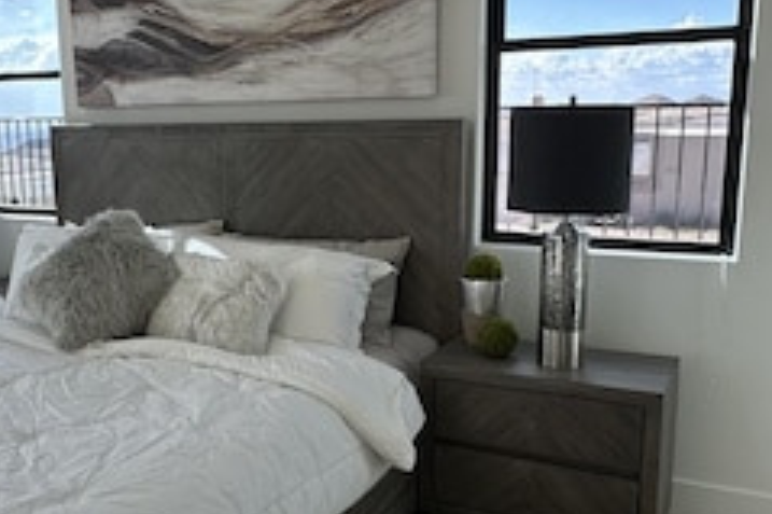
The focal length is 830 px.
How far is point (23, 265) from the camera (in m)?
3.27
